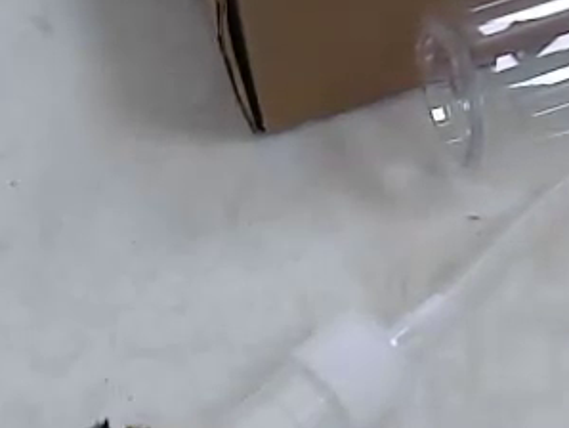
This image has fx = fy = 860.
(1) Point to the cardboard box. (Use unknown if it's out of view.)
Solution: (415, 8)
